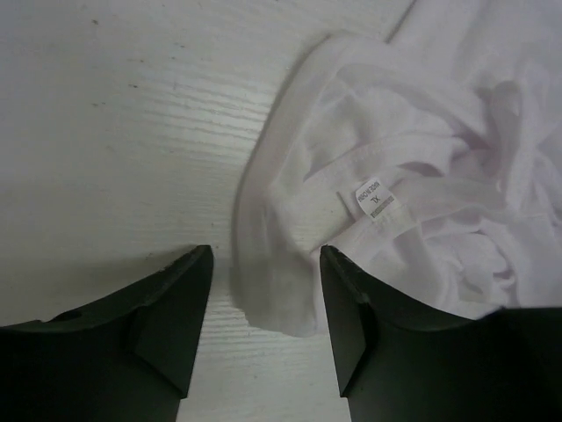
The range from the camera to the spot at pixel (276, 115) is 15.9 centimeters.
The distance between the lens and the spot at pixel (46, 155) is 12.2 centimeters.
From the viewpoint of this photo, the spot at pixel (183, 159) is 14.4 centimeters away.
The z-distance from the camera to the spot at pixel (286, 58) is 15.8 centimeters.
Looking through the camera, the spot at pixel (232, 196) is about 15.5 centimeters away.
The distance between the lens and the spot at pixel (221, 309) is 16.0 centimeters.
